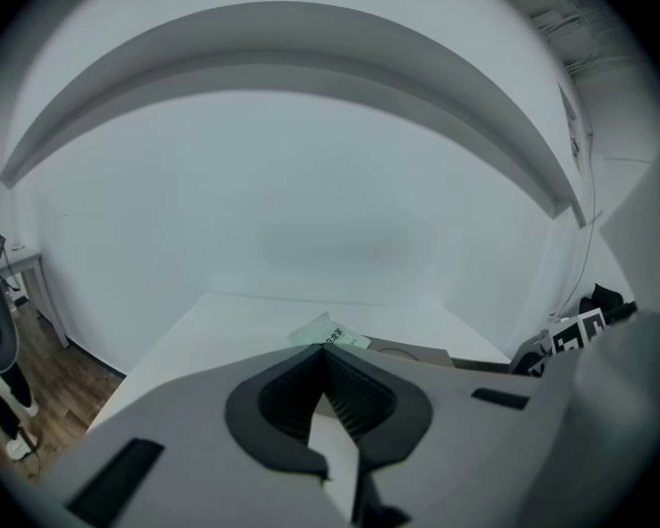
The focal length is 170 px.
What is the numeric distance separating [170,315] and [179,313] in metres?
0.046

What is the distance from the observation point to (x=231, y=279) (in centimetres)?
43.1

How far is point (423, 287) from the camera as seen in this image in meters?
0.532

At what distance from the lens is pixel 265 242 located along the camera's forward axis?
0.416 m

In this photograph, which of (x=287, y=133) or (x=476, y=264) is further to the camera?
(x=476, y=264)

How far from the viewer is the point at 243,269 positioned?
1.406 feet

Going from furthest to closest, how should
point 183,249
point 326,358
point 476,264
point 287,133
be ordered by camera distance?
point 476,264, point 183,249, point 287,133, point 326,358

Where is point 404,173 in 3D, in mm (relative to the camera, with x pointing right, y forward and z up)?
(204, 413, 246)

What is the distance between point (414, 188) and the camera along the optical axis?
429mm

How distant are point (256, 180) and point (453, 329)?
0.680 meters

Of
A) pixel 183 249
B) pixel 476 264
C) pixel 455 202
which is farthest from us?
pixel 476 264

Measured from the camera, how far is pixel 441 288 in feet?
1.798

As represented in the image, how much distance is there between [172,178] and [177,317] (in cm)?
44.0

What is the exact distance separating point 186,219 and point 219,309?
26.0cm

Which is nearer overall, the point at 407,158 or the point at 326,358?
the point at 326,358

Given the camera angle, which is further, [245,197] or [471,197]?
[471,197]

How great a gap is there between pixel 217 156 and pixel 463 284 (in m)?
0.898

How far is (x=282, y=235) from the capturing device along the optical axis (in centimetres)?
41.8

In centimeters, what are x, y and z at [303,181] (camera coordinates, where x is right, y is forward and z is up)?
(-6.4, 38.5, 20.1)

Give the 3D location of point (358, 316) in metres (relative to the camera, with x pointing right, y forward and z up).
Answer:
(0.077, 0.450, -0.142)

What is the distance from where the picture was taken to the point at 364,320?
0.435 meters

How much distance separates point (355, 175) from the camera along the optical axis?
15.69 inches

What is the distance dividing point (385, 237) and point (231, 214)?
0.413m
